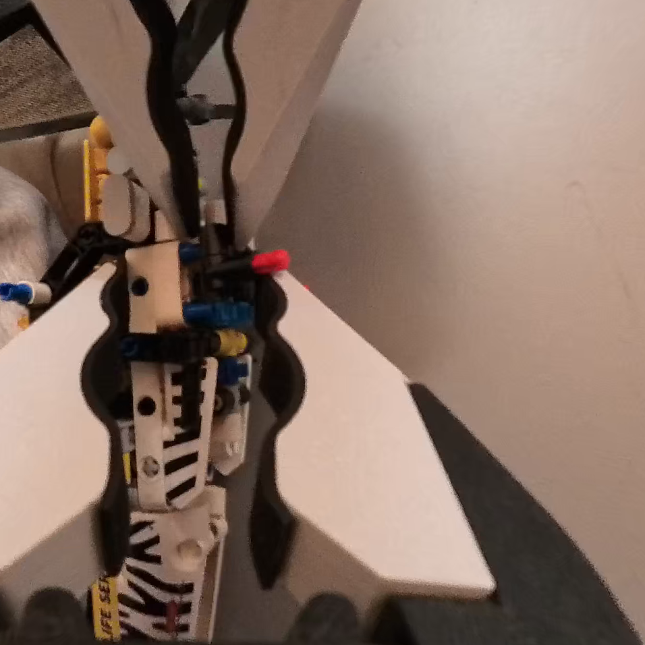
[INFO] closer to viewer the lego model at <171, 436> vs point <354, 59>: the lego model at <171, 436>
[INFO] point <103, 160> depth beyond point <314, 323>: 33 mm
[INFO] distance the lego model at <171, 436> to point <312, 476>: 70 mm
[INFO] depth to point <312, 476>: 77 mm
[INFO] point <627, 171> distance from lens: 184 mm
[INFO] depth margin point <212, 137> over point <629, 562>: 61 mm
